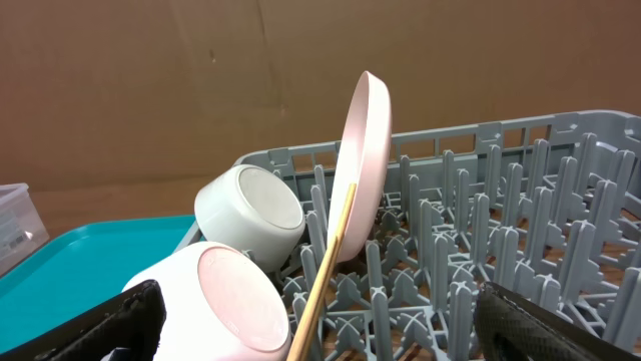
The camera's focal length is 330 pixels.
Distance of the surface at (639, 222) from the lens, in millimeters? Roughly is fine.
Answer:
about 343 mm
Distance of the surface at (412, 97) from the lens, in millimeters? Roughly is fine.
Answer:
about 558 mm
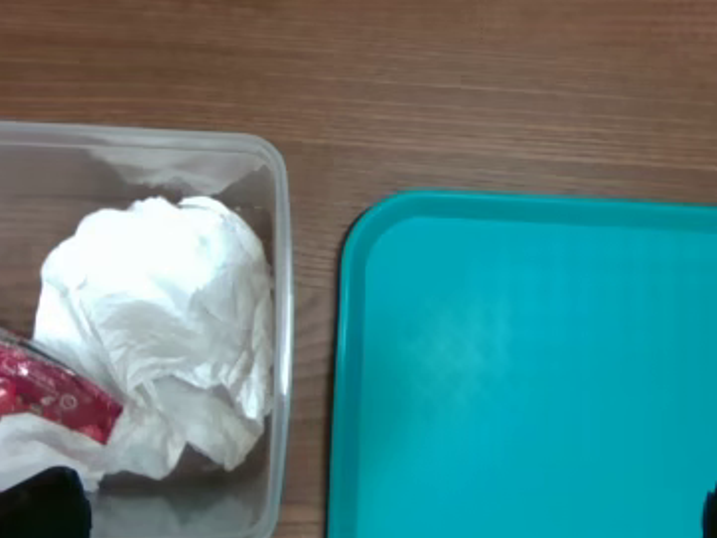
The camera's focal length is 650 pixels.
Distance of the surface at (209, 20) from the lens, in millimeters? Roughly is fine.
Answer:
about 403 mm
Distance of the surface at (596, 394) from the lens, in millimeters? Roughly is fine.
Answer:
about 385 mm
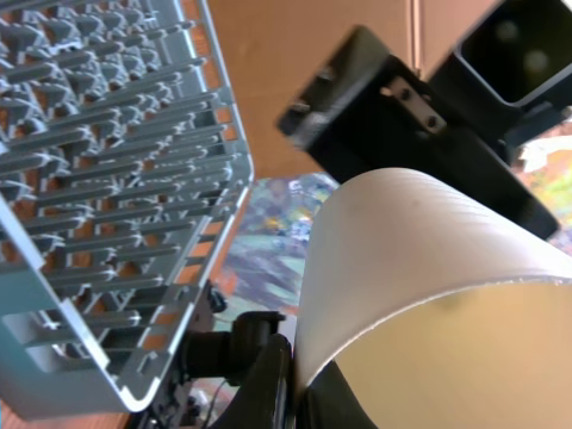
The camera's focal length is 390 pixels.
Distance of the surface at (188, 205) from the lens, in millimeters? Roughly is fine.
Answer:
about 586 mm
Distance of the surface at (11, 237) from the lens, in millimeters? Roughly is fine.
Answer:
about 232 mm
